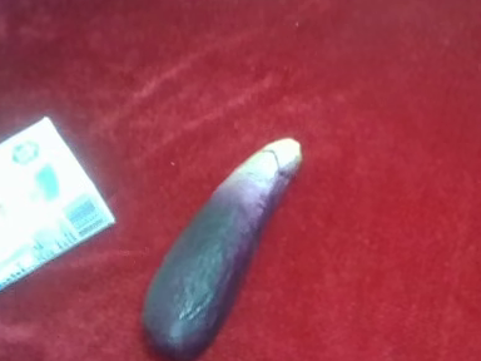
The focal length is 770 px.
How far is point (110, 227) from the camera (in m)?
0.476
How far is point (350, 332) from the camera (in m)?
0.411
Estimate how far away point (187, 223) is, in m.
0.470
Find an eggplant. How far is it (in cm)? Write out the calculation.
Location: (219, 252)
Endpoints: (186, 225), (249, 259)
Size in pixels = sqrt((249 - 186)^2 + (259 - 225)^2) = 72 px
Actual size: about 4.0 cm
Depth = focal length * actual size / size in pixels = 770 * 4.0 / 72 = 42.8 cm
